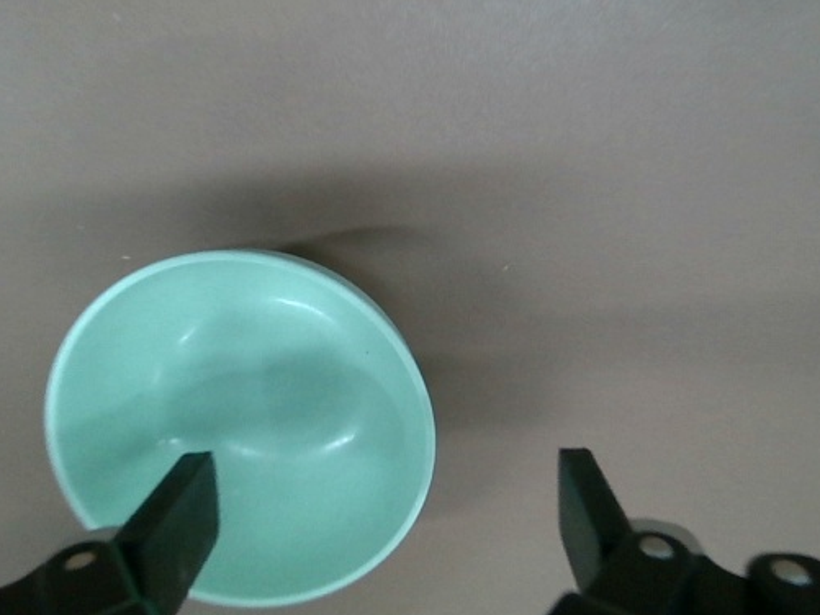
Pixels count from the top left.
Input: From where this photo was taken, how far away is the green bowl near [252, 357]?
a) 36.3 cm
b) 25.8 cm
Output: b
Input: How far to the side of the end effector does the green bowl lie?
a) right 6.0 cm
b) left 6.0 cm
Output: b
